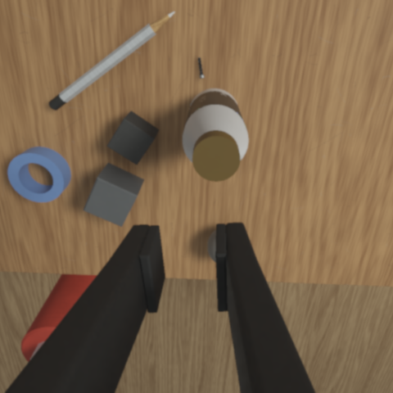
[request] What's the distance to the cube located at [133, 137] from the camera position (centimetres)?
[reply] around 29.6 cm
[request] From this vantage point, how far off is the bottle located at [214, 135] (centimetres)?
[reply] around 20.2 cm
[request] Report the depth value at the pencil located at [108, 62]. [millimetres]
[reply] around 289 mm
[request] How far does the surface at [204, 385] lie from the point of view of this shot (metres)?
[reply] around 1.726 m
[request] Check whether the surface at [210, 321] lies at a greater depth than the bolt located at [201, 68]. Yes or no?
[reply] yes
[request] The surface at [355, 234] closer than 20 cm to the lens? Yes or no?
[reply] no
